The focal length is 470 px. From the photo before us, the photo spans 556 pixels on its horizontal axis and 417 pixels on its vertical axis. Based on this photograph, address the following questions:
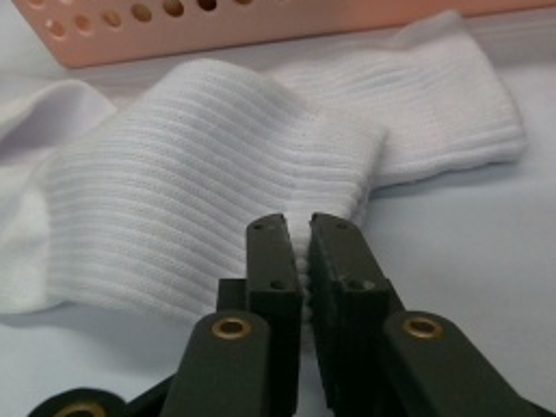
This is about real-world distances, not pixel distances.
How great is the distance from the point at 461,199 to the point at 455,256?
18 mm

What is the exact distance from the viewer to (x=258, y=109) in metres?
0.120

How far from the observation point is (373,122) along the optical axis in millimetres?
134

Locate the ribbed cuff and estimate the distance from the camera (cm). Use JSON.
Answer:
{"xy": [236, 184], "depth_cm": 11.5}

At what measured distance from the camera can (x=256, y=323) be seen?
0.228 feet

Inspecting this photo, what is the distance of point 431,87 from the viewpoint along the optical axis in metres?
0.150

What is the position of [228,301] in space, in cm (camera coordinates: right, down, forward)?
(-0.9, 1.7, 8.5)

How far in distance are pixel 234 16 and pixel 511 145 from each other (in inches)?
4.64

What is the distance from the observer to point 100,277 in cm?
10.1

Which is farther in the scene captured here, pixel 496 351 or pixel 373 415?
pixel 496 351

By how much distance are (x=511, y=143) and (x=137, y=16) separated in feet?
0.510

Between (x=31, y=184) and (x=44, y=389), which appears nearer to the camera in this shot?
(x=44, y=389)

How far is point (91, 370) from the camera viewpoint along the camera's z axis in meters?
0.123

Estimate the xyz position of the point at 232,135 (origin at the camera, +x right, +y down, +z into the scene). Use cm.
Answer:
(-1.1, -1.8, 11.5)

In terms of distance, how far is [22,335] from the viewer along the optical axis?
135 mm

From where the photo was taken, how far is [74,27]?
8.13 inches

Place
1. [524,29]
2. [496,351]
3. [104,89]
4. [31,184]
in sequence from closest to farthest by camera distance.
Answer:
1. [496,351]
2. [31,184]
3. [524,29]
4. [104,89]

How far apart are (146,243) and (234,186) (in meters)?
0.026
